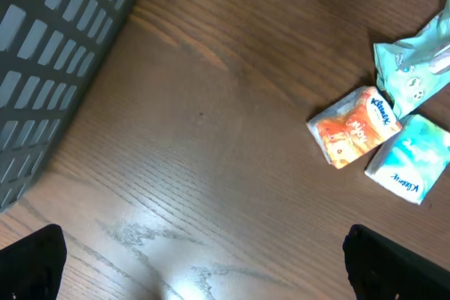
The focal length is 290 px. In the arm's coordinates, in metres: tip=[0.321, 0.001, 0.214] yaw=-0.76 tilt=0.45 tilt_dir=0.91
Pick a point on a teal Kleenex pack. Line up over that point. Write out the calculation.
Teal Kleenex pack: at (412, 158)
Spot straight below the gripper: (209, 170)
Error right in the picture ≈ 0.193 m
Error up in the picture ≈ 0.018 m
Picture right, in the arm's axes = (cos(yaw), sin(yaw)) = (cos(-0.76), sin(-0.76)) = (0.725, -0.689)
Picture up, in the arm's axes = (-sin(yaw), cos(yaw)) = (0.689, 0.725)
Move = error right · picture right + error up · picture up = 0.193 · (0.725, -0.689) + 0.018 · (0.689, 0.725) = (0.152, -0.120) m
Goal = tip + move = (0.321, 0.001) + (0.152, -0.120) = (0.473, -0.119) m
Length of the move = √(0.152² + (-0.120)²) = 0.194 m
Lined up before moving (within 0.02 m)? 0.194 ≥ 0.02, so no
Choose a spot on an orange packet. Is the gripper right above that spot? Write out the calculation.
Orange packet: at (355, 125)
Spot straight below the gripper: (209, 170)
Error right in the picture ≈ 0.138 m
Error up in the picture ≈ 0.048 m
Picture right, in the arm's axes = (cos(yaw), sin(yaw)) = (cos(-0.76), sin(-0.76)) = (0.725, -0.689)
Picture up, in the arm's axes = (-sin(yaw), cos(yaw)) = (0.689, 0.725)
Move = error right · picture right + error up · picture up = 0.138 · (0.725, -0.689) + 0.048 · (0.689, 0.725) = (0.133, -0.060) m
Goal = tip + move = (0.321, 0.001) + (0.133, -0.060) = (0.454, -0.059) m
Length of the move = √(0.133² + (-0.060)²) = 0.146 m
Lined up (within 0.02 m)? 0.146 ≥ 0.02, so no
